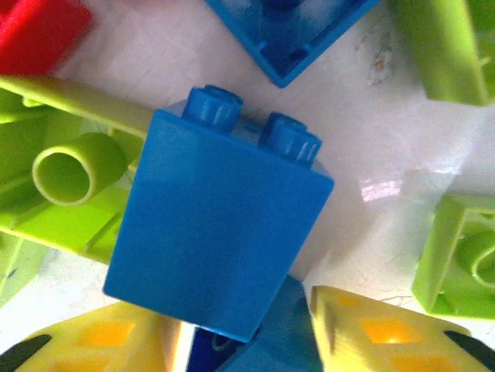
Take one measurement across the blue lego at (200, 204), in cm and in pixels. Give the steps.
True span: about 3.1 cm
Endpoints: (133, 180), (303, 241)
Span in the image = sqrt((303 - 133)^2 + (241 - 180)^2) = 181 px
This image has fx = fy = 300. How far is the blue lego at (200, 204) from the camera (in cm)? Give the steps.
Distance = focal length * true span / span in the image = 300 * 3.1 / 181 = 5.1 cm
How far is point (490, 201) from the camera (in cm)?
7.9
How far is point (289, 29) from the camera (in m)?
0.067
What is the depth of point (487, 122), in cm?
7.6
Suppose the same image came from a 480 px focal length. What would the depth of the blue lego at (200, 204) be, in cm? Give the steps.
Distance = focal length * true span / span in the image = 480 * 3.1 / 181 = 8.2 cm
